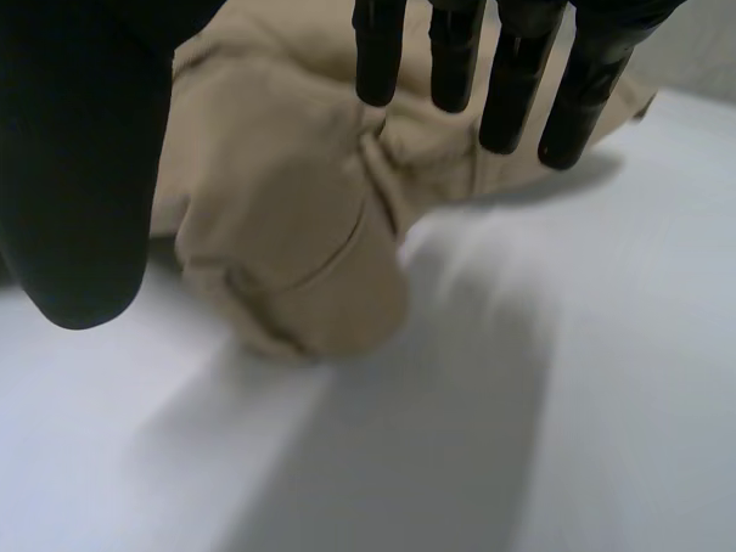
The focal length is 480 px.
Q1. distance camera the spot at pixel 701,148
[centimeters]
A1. approx. 48.4 centimeters

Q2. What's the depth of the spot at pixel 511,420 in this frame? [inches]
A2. approx. 9.6 inches

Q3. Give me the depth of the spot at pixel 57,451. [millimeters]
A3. approx. 224 millimeters

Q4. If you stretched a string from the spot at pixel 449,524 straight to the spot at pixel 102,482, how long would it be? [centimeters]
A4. approx. 15.5 centimeters

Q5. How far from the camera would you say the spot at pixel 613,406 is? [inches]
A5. approx. 10.0 inches

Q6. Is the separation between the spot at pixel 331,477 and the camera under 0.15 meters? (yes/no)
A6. no

